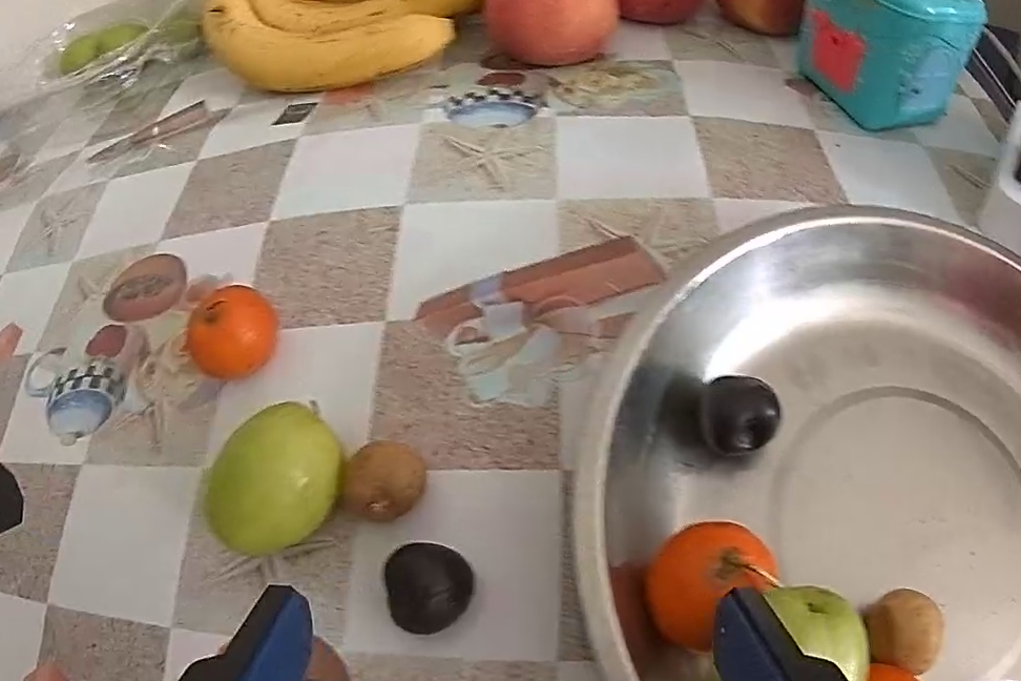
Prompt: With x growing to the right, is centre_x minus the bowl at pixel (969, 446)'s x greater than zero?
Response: No.

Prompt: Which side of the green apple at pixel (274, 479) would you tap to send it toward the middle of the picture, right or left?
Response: Left.

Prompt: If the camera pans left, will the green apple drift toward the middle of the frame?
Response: Yes.

